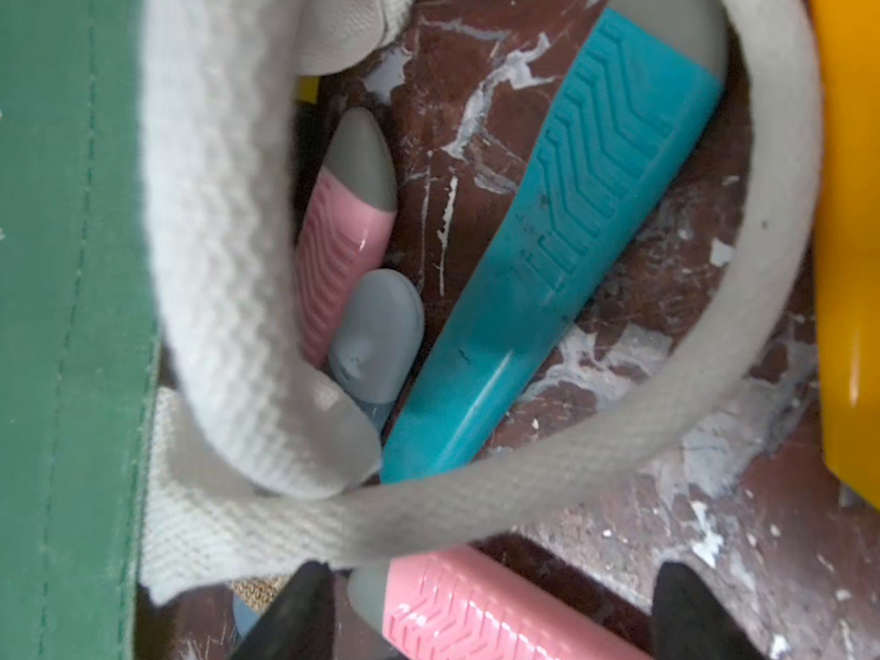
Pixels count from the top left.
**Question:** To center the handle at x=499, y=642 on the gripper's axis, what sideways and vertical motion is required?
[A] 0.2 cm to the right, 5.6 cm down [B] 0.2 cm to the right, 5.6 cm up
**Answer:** [A] 0.2 cm to the right, 5.6 cm down

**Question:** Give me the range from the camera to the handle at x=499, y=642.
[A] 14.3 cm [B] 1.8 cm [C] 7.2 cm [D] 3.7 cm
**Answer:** [A] 14.3 cm

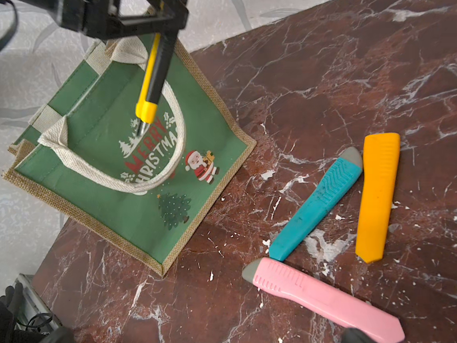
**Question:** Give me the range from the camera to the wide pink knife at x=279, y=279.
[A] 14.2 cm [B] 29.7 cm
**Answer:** [B] 29.7 cm

